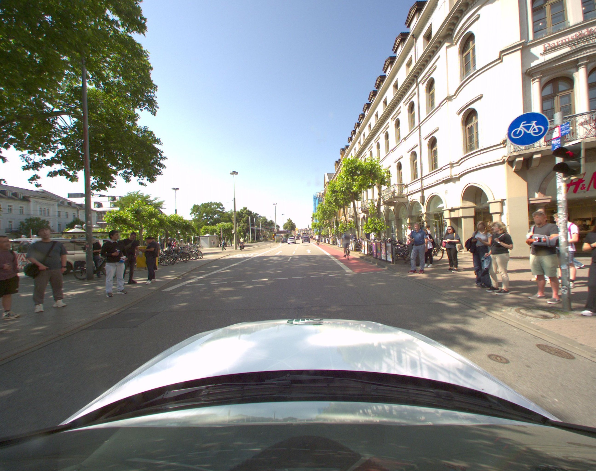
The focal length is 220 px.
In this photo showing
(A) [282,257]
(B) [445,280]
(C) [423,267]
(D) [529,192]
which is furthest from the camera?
(A) [282,257]

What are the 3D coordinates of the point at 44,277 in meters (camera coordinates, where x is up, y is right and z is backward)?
(-0.97, -5.87, -5.08)

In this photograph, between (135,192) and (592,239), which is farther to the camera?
(135,192)

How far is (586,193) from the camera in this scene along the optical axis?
1053cm

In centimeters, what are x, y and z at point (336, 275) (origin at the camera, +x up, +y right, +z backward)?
(-152, 128, -826)

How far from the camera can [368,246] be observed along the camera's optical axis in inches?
563

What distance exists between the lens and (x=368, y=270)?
937 centimetres

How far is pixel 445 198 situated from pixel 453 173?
153cm

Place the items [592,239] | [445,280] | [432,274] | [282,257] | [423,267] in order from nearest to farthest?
[592,239]
[445,280]
[432,274]
[423,267]
[282,257]

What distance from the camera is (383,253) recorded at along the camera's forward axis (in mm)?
11527

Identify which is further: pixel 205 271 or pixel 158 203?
pixel 158 203

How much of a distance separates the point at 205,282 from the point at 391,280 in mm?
6208

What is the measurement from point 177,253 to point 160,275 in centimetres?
654

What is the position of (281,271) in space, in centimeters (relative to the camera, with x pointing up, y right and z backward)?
(-158, -88, -966)

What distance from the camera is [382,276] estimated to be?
795cm

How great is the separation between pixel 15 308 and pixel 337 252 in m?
17.2

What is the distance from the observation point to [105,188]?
12.9 meters

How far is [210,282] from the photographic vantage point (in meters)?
7.58

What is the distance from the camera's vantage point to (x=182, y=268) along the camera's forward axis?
39.5ft

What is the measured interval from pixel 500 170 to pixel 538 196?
184 cm

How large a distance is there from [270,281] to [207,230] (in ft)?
170

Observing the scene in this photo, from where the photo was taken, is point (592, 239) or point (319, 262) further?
point (319, 262)

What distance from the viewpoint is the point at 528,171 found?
9.69 metres
